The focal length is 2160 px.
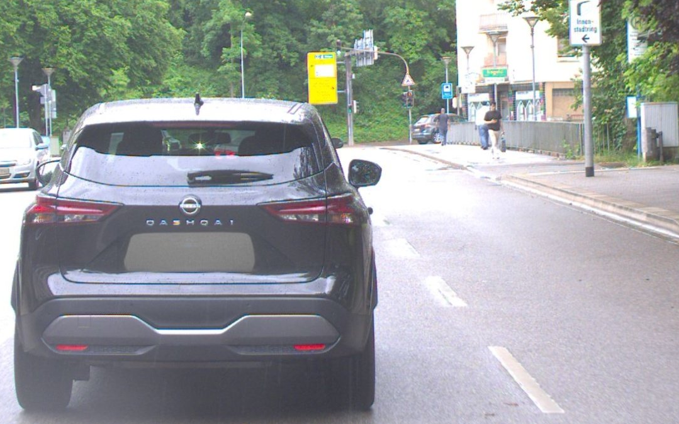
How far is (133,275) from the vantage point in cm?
1000

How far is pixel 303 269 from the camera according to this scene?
10.0 meters

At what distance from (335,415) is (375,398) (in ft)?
0.83

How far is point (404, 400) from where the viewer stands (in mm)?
11610

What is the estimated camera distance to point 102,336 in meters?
9.98

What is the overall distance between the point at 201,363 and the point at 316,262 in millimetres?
709

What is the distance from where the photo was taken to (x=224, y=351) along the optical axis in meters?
9.92

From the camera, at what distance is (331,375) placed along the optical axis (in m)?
10.2

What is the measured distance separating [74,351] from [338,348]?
48.1 inches

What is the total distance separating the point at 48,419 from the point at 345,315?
57.0 inches

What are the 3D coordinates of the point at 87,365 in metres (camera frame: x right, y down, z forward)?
(-1.17, 0.71, 10.01)

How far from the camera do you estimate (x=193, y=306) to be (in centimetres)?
995

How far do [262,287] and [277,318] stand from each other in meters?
0.16

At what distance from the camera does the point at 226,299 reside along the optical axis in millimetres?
10037

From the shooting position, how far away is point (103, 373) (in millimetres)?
9988

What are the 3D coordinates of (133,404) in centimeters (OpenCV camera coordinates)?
(-95, 88, 995)

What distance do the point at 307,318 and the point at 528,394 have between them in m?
2.44

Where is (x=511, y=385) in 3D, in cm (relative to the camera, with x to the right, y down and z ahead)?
(96, 96, 1206)
